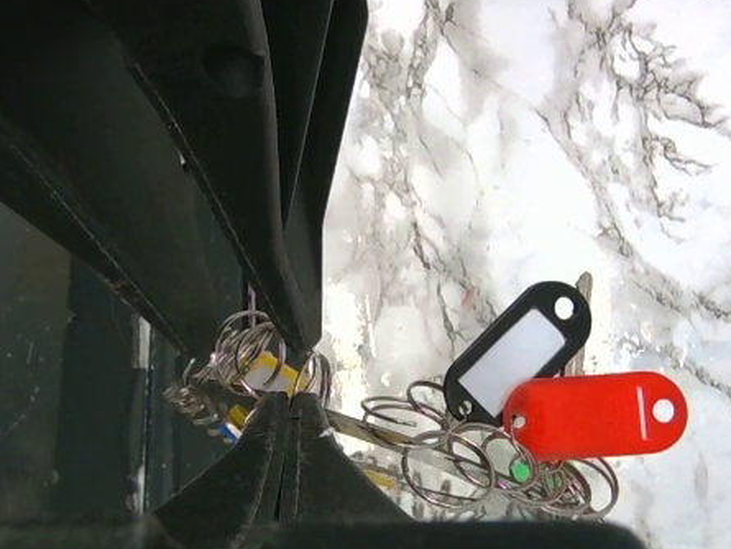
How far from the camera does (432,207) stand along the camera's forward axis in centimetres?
37.3

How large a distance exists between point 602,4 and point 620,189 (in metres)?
0.121

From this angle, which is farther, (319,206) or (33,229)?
(33,229)

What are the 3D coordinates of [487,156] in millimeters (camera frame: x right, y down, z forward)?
(68, -66, 377)

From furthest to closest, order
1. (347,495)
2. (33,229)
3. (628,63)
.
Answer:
1. (33,229)
2. (628,63)
3. (347,495)

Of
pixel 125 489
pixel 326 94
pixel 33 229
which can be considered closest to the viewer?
pixel 326 94

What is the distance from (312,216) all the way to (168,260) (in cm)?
3.3

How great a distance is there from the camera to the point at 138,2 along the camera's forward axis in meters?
0.076

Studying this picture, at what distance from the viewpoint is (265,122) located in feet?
0.319

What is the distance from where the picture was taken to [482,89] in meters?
0.393

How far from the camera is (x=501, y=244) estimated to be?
35.5 centimetres

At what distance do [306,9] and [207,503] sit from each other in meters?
0.090

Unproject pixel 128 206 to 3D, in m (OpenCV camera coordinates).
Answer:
(-0.047, -0.014, 0.126)

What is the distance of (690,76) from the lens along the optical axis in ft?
1.196

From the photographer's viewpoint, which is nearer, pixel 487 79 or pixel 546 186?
pixel 546 186

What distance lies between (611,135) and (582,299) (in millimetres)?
214

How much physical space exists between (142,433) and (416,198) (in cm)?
20.9

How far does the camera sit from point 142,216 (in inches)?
5.15

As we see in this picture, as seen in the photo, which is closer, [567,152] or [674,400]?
[674,400]

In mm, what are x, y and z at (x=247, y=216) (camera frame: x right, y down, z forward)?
(-21, -10, 112)

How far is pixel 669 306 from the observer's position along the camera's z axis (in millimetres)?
323

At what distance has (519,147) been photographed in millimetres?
374

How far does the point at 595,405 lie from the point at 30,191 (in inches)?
5.59
